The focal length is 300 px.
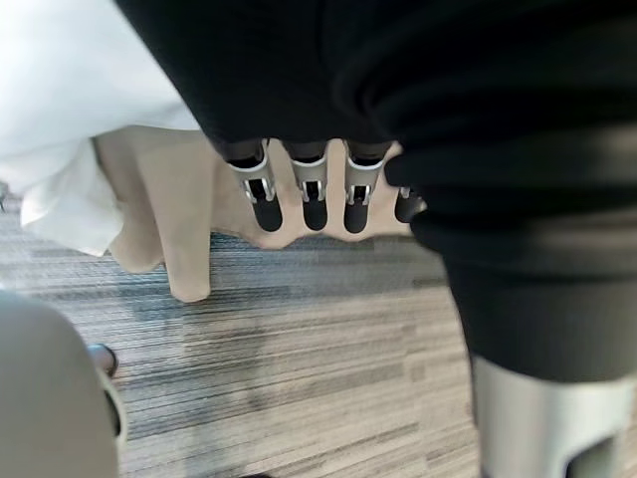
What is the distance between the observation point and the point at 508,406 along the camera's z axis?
0.061 metres

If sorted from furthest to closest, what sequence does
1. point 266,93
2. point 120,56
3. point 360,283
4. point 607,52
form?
1. point 360,283
2. point 120,56
3. point 266,93
4. point 607,52

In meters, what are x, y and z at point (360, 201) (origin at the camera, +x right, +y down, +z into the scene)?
(0.017, -0.025, 0.157)

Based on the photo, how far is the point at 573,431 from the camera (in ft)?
0.179

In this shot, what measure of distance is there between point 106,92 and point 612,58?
0.197 metres

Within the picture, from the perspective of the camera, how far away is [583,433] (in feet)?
0.178

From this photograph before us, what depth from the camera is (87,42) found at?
128 millimetres

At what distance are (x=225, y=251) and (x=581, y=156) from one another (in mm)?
530

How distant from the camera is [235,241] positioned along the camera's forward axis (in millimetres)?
533

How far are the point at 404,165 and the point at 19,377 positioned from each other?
17.6cm

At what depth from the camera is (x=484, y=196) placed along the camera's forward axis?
1.94 inches

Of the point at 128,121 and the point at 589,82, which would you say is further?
the point at 128,121

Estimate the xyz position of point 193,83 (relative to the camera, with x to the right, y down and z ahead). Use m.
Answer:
(-0.030, -0.037, 0.067)

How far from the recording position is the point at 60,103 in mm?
152

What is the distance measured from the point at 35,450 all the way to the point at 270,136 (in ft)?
0.564

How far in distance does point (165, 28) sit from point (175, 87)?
0.017 m

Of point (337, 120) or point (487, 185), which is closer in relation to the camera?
point (487, 185)

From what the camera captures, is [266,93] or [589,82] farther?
[266,93]

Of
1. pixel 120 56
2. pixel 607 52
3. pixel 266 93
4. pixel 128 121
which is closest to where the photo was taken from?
pixel 607 52

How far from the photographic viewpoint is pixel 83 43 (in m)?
0.128

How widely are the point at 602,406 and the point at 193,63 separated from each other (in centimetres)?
10.1

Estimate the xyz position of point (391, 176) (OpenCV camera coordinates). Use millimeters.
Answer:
(14, -16, 65)

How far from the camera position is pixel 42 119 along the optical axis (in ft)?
0.518
